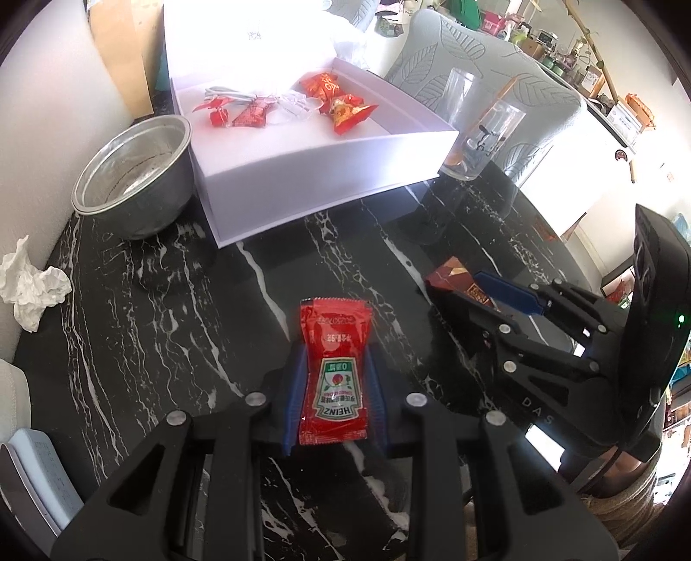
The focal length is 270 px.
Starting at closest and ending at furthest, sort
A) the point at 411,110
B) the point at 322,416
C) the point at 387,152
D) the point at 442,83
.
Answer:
the point at 322,416, the point at 387,152, the point at 411,110, the point at 442,83

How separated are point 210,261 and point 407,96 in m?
0.252

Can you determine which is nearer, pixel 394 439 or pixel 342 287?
pixel 394 439

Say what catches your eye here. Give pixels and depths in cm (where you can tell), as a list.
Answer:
- metal bowl [134,173]: 16.2 cm
- black marble table [173,311]: 13.7 cm
- red Heinz ketchup packet [335,367]: 11.8 cm
- crumpled tissue [30,281]

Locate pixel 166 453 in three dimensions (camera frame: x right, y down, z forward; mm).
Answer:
(-45, 47, 48)

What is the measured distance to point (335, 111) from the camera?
0.231 m

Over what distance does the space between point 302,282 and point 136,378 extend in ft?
0.396

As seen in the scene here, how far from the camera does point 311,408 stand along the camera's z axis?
115 mm

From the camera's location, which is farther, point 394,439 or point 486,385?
point 486,385

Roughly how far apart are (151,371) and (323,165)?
16.2cm

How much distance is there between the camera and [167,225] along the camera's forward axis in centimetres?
15.3

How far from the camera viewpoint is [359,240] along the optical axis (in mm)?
187

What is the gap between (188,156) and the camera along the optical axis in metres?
0.134

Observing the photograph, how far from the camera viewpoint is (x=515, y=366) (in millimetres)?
101

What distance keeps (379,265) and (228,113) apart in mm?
221

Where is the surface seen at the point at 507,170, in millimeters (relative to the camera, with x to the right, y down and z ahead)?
(332, -208, 406)

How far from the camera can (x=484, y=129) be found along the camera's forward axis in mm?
190

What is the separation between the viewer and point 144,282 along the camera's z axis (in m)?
0.141
